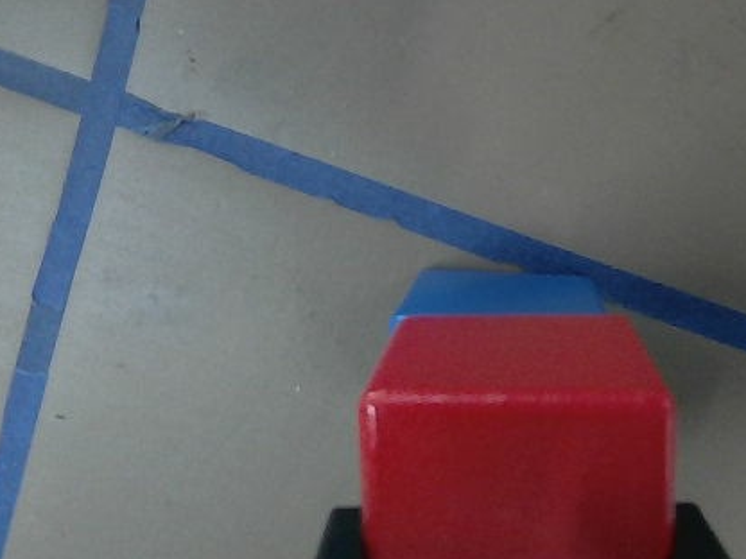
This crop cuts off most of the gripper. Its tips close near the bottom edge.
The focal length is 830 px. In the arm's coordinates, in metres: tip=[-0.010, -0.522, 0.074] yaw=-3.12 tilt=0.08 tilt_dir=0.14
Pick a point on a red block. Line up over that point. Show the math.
Red block: pixel (515, 430)
Going straight down, the gripper lands at: (511, 550)
Offset right in the image ~ 0.002 m
Offset up in the image ~ 0.032 m
Image right, in the arm's axes = (cos(yaw), sin(yaw)) = (cos(-3.12), sin(-3.12)) = (-1.000, -0.022)
Image up, in the arm's axes = (-sin(yaw), cos(yaw)) = (0.022, -1.000)
Move = offset right * image right + offset up * image up = 0.002 * (-1.000, -0.022) + 0.032 * (0.022, -1.000) = (-0.001, -0.032) m
New position = tip + move = (-0.010, -0.522) + (-0.001, -0.032) = (-0.011, -0.554) m
Length of the move = sqrt((-0.001)**2 + (-0.032)**2) = 0.032 m
Lined up before moving (within 0.02 m)? 0.032 >= 0.02, so no
